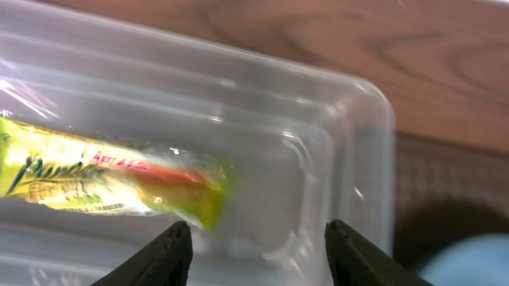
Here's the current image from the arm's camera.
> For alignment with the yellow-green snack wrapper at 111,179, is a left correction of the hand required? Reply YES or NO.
YES
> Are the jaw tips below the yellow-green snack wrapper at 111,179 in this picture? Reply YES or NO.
YES
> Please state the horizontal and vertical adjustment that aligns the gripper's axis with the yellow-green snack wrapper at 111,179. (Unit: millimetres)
left 101 mm, down 30 mm
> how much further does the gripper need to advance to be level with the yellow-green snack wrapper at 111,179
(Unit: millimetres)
80 mm
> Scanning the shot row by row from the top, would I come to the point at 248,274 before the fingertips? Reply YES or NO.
NO
